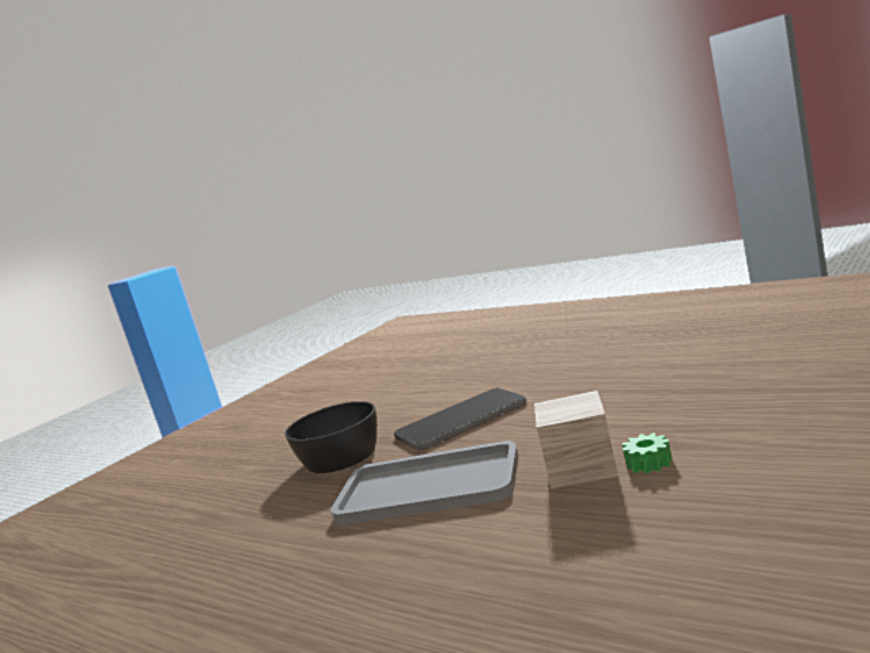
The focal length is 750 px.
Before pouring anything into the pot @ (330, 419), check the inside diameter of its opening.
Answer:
0.10m
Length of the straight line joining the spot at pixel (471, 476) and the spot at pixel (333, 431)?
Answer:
0.23m
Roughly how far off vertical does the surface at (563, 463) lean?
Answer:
0 degrees
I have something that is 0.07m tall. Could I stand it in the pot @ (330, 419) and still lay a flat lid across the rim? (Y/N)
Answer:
N
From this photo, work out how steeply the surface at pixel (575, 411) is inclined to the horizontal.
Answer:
0 degrees
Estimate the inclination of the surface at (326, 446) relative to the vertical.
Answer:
10 degrees
